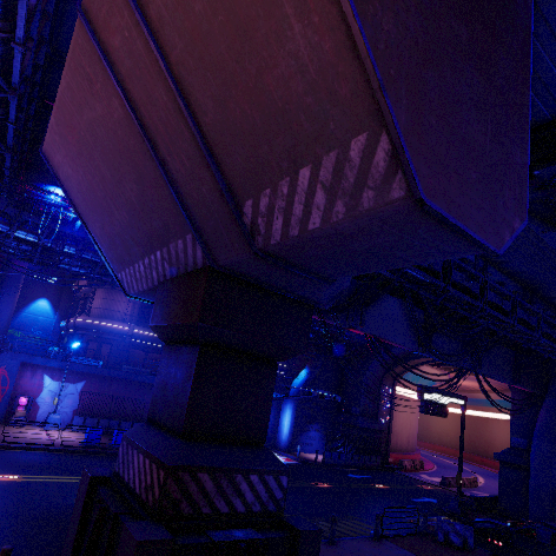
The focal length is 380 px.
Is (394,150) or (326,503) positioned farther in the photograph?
(326,503)

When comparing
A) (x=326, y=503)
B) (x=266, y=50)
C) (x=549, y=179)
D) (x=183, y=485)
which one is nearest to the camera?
(x=266, y=50)

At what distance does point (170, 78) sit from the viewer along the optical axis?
5.61 meters

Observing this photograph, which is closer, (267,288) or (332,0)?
(332,0)

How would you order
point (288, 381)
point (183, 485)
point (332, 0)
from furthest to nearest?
point (288, 381) > point (183, 485) > point (332, 0)

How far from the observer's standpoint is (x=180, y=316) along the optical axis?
307 inches

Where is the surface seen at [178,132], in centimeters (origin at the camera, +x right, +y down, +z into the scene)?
(-164, -233, 616)

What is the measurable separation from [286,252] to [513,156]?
330 cm

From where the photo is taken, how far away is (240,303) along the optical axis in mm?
7811

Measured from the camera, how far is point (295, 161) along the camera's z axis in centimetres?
489

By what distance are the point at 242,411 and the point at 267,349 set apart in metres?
1.48

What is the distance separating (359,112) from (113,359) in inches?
1376

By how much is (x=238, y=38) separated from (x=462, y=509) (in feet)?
92.3

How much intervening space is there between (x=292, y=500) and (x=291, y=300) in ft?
52.2

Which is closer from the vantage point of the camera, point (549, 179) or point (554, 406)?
point (549, 179)

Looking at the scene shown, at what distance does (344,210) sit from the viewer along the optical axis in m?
4.74

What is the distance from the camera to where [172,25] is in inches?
205

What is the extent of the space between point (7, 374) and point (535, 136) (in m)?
29.5

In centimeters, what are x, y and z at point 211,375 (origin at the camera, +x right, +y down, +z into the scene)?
(-142, 205, 768)

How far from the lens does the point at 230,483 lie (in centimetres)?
707

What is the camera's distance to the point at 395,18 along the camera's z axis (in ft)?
13.3

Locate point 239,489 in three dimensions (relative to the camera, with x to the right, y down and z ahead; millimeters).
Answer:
(-777, 4228, 7183)

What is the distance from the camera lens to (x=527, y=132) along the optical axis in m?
5.96
